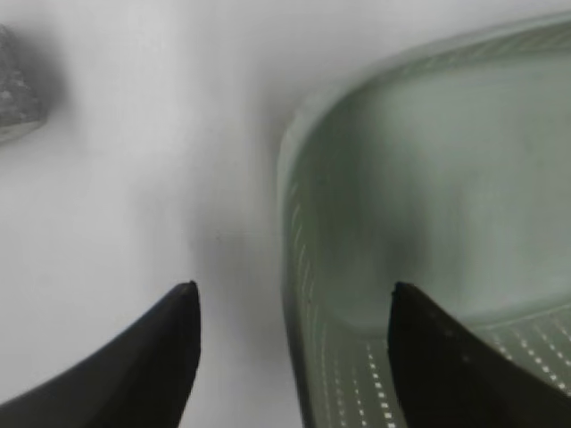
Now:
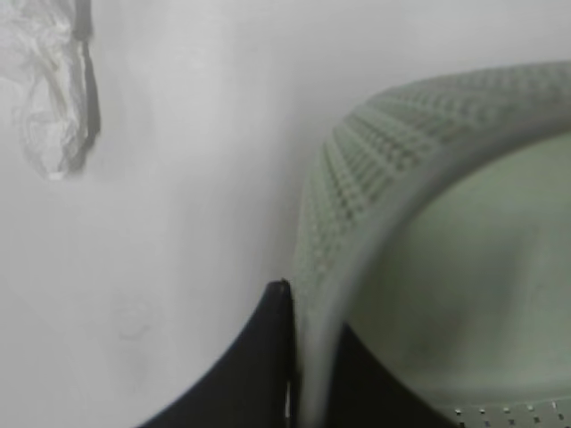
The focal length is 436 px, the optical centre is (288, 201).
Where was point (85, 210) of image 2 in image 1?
out of view
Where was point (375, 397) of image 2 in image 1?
on the gripper
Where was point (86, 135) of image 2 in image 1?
out of view
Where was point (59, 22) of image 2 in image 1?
out of view
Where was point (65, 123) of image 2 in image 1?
out of view
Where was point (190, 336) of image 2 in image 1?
out of view
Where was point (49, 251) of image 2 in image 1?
out of view
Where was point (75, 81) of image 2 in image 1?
out of view
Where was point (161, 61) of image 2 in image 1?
out of view
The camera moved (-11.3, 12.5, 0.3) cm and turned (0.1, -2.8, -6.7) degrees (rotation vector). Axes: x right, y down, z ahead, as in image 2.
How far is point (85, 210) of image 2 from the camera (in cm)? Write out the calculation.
Match in image 1: out of view, so can't triangulate
Depth ≈ 22.6 cm
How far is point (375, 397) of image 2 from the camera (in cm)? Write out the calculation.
Match in image 1: it moves with the camera, so can't triangulate
Depth ≈ 6.9 cm
